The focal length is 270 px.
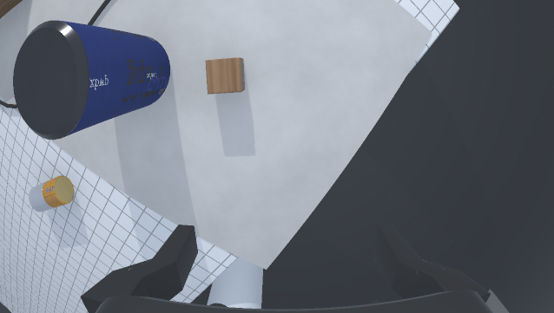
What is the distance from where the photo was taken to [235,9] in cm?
20.1

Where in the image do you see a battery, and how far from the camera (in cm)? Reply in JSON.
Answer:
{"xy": [51, 193], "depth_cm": 22.0}

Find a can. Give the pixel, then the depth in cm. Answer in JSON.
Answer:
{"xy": [85, 76], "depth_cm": 10.3}

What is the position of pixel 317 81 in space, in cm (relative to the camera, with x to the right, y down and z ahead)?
(3.4, -6.3, 22.1)

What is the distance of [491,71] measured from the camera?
831mm

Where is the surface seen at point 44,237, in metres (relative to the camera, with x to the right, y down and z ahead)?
(-0.341, 0.119, 0.279)

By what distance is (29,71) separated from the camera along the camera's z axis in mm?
97

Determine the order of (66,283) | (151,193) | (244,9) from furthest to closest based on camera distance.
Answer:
1. (66,283)
2. (151,193)
3. (244,9)

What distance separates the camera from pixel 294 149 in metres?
0.240

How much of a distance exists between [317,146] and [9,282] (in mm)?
680

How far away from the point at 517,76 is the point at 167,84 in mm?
1359

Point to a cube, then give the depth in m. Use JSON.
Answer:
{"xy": [225, 75], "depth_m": 0.193}

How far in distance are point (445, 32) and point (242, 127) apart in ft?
3.169

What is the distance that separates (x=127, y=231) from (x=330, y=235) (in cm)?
89.9

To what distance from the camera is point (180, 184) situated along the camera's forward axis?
0.250m

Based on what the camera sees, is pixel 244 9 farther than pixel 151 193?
No

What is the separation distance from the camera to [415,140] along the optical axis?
36.33 inches

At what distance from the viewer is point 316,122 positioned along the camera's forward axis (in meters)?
0.232

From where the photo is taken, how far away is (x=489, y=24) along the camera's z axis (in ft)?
2.522
